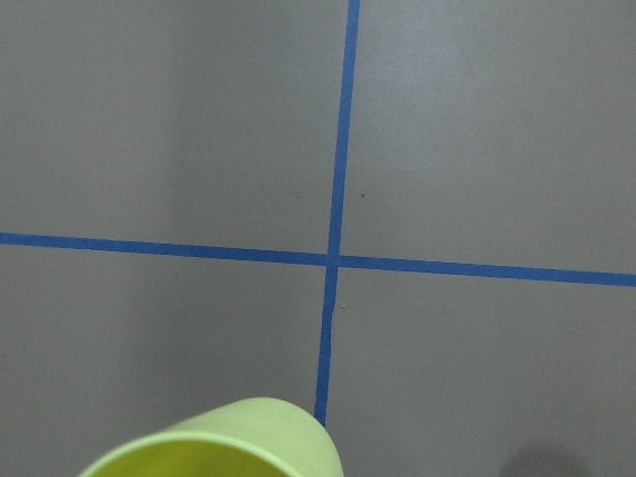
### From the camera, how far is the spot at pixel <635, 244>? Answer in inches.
Close to 16.9 inches.

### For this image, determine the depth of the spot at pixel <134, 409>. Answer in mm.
Estimated at 418 millimetres.

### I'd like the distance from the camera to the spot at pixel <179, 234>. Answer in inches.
The depth is 17.2 inches.

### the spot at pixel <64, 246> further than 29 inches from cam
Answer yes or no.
no

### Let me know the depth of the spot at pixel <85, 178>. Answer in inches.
It's about 17.5 inches away.

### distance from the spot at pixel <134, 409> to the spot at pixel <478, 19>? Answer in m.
~0.443 metres

